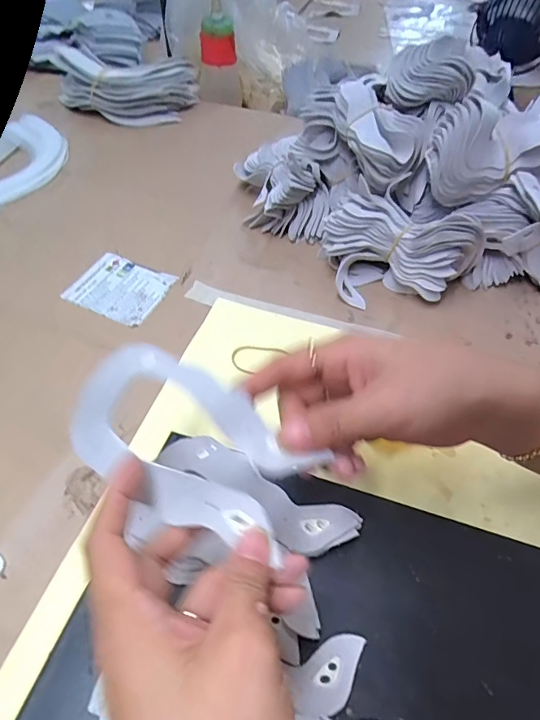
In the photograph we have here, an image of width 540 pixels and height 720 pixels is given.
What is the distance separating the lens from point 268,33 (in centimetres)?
72.0

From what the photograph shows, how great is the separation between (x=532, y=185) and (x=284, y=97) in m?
0.443

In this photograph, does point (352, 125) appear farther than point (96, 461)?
Yes

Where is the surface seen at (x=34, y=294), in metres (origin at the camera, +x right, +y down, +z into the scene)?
(-0.227, -0.063, 0.451)

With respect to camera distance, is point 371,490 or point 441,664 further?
point 371,490

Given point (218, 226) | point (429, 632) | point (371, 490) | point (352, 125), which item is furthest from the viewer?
point (218, 226)

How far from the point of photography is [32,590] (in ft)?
0.965

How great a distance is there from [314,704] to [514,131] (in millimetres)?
440

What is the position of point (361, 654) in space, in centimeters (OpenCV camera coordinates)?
(5.0, 16.2, 25.7)

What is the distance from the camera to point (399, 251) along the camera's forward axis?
1.418ft

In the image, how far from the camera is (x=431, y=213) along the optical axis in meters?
0.461

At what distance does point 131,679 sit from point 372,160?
408 millimetres

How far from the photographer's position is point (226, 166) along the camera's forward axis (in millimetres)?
591

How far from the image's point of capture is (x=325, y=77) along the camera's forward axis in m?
0.704

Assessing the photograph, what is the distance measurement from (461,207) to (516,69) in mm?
510

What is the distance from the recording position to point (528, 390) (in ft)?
0.804

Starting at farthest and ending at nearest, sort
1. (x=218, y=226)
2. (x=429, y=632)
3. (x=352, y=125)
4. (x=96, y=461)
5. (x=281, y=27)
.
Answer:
(x=281, y=27) > (x=218, y=226) > (x=352, y=125) > (x=429, y=632) > (x=96, y=461)

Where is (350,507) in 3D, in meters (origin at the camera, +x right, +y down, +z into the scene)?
(0.052, 0.096, 0.305)

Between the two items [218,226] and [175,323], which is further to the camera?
[218,226]

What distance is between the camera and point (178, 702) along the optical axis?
14.2 cm

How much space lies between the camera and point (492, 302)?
17.94 inches

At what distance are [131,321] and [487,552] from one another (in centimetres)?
33.5

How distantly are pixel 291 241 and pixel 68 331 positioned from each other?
0.798 ft
